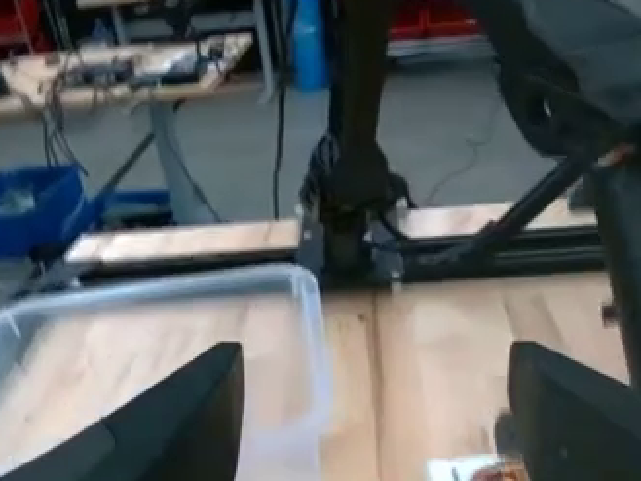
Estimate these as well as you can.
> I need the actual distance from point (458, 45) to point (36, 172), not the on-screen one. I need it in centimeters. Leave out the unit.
285
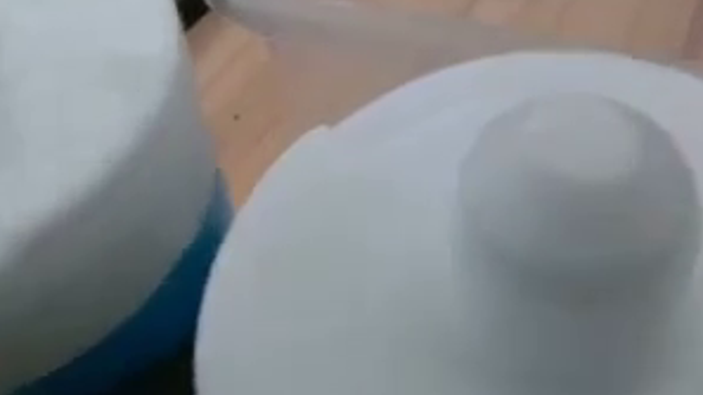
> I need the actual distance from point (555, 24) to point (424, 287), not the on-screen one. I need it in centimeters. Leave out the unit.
39
